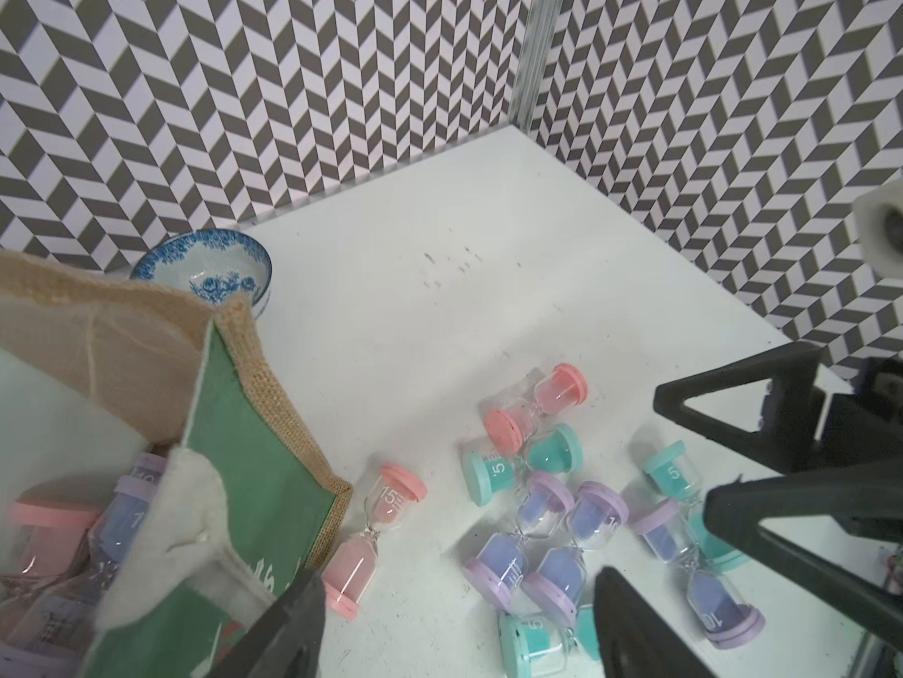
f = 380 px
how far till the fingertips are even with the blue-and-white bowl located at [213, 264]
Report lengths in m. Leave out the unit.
0.355

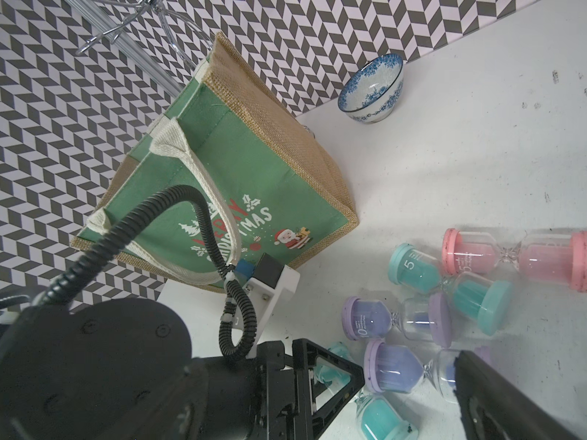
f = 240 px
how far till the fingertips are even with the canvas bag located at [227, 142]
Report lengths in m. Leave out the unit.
0.192

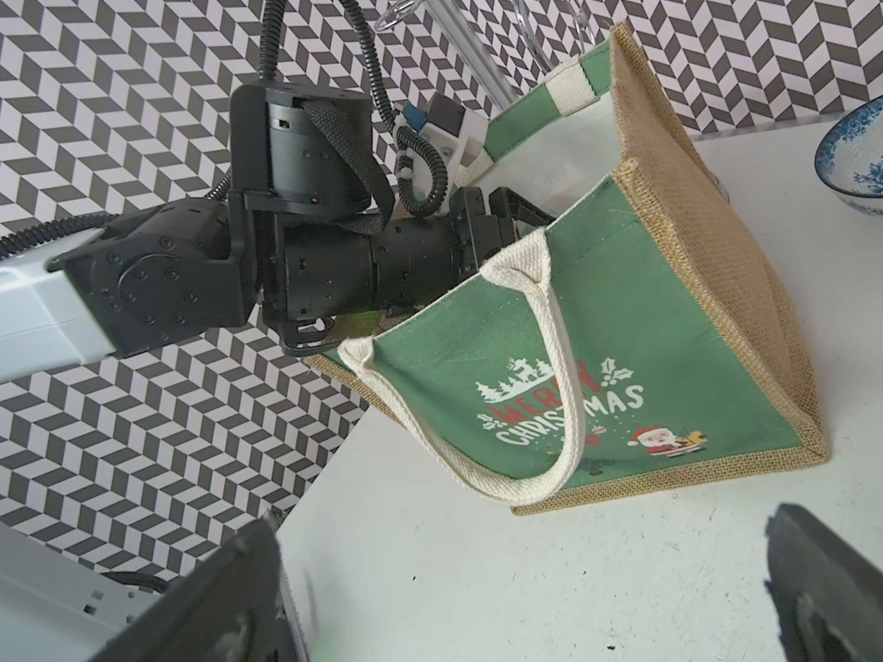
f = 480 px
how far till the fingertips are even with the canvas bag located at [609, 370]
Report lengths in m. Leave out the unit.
0.162

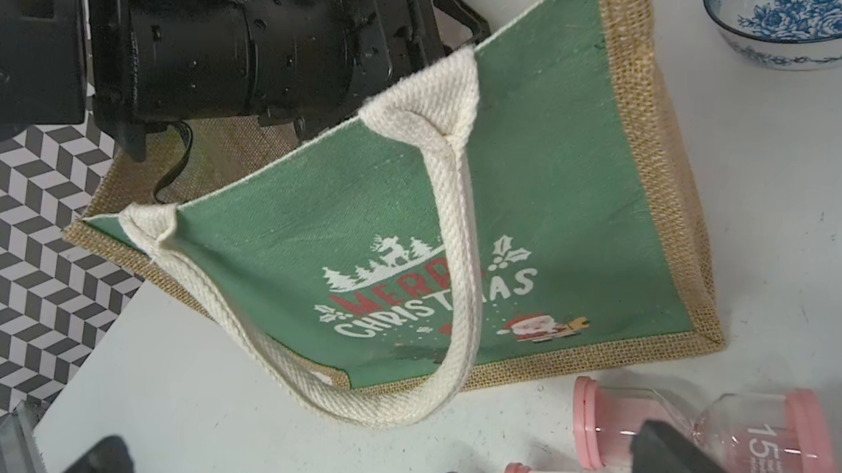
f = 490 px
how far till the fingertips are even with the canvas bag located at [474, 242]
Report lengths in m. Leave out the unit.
0.085

